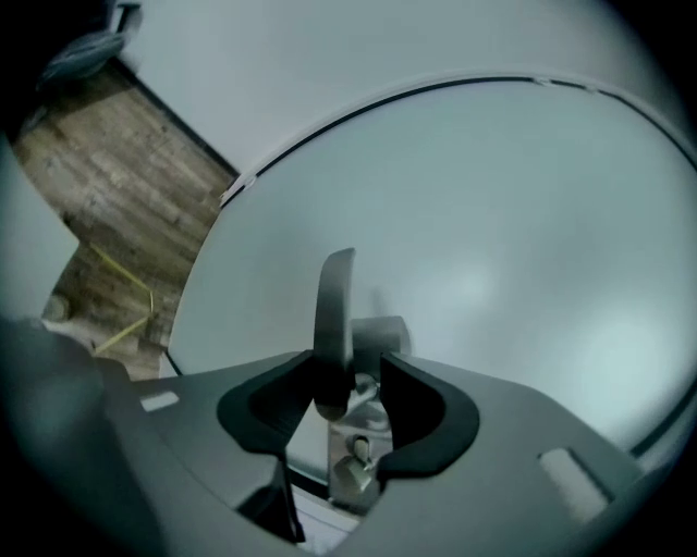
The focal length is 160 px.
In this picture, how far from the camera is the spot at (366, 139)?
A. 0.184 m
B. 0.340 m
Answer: B.
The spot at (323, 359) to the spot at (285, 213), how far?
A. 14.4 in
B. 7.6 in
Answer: A.
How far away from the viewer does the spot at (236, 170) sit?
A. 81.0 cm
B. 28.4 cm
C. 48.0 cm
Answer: A.
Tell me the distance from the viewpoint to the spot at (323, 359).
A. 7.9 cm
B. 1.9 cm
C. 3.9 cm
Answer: A.
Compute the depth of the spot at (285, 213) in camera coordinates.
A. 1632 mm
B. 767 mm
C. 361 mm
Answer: C.
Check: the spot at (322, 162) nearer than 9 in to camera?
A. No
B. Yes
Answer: A.
